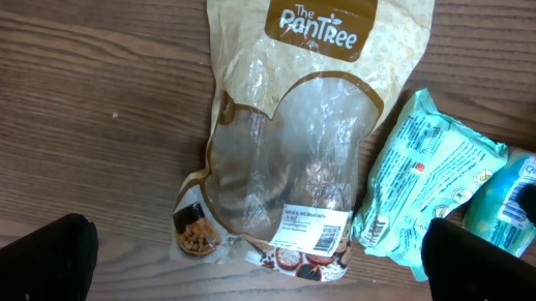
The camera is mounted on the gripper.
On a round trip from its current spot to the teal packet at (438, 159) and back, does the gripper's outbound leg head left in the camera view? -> no
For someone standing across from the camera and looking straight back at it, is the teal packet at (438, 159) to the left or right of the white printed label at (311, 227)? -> left
